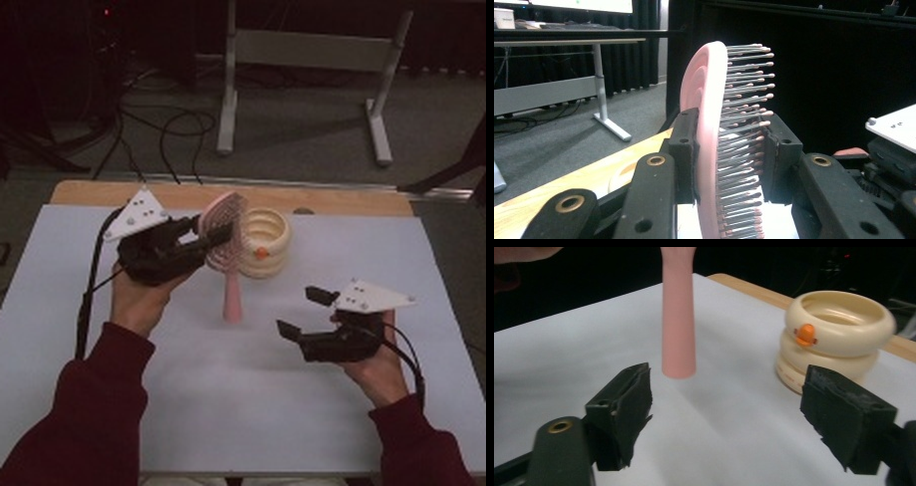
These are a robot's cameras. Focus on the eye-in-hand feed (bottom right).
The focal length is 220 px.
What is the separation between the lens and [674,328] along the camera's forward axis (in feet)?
0.55

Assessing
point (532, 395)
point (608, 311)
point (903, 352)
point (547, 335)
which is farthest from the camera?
point (608, 311)

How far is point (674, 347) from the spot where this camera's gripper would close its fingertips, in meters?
0.07

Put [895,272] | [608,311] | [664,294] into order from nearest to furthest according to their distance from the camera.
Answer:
[664,294] < [608,311] < [895,272]

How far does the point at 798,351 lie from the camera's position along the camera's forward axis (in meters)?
0.23

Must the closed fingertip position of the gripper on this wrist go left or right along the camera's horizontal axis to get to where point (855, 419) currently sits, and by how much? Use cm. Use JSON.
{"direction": "right", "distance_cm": 3.8}

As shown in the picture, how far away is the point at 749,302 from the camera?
455mm

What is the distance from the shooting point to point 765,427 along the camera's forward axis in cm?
23.3

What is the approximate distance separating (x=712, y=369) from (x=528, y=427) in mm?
233

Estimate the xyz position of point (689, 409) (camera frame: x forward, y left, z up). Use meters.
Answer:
(0.256, 0.017, -0.051)

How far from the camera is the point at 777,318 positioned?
40.3cm

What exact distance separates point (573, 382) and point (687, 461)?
201 mm

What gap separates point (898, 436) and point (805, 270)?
1623 millimetres

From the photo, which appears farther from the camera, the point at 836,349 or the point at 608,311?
the point at 608,311

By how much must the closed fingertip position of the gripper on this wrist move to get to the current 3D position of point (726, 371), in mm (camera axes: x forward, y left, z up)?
(189, -22, 1)

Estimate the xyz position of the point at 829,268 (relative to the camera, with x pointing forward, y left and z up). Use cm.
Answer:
(151.0, -87.9, 69.5)

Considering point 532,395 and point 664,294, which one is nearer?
point 664,294

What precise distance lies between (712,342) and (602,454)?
0.30 m

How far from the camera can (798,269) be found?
4.733 ft

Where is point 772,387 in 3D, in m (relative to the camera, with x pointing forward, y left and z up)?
(0.276, -0.087, -0.025)

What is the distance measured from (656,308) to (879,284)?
5.154 feet

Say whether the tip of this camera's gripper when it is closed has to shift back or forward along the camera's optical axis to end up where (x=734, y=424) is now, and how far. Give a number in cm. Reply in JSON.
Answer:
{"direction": "forward", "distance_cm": 12.6}

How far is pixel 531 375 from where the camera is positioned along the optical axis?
0.32 m

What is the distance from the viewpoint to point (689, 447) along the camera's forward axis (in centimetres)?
22.1

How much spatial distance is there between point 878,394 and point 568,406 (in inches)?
14.97

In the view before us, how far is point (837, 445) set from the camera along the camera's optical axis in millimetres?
75
